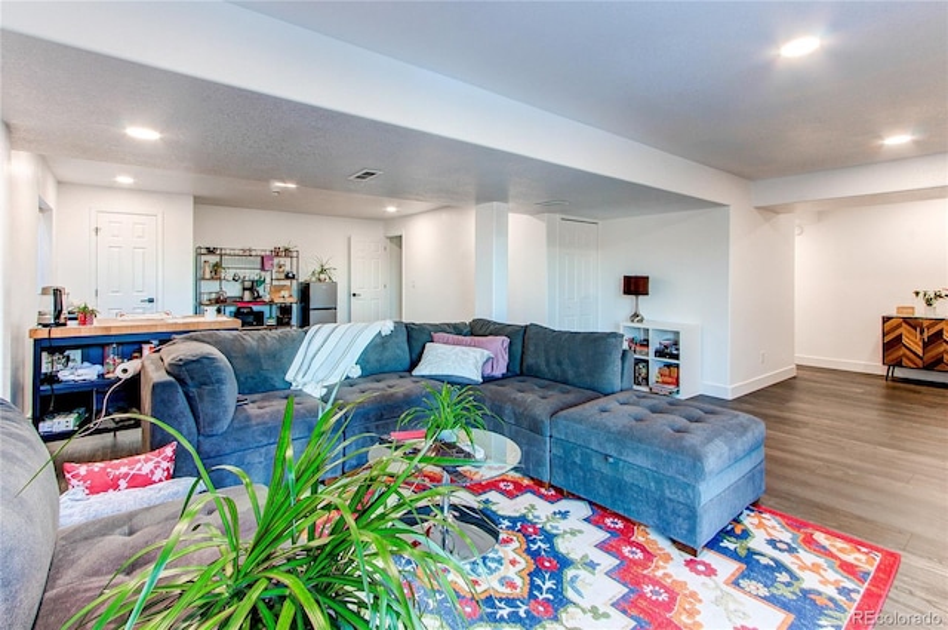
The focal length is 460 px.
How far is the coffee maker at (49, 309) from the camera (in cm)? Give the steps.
Edges: (51, 286), (51, 326)
Physical size ≈ 33.5 cm
Size in the image = 326 - 286 = 40 px
Distance = focal length * physical size / size in the image = 460 * 33.5 / 40 = 385.2 cm
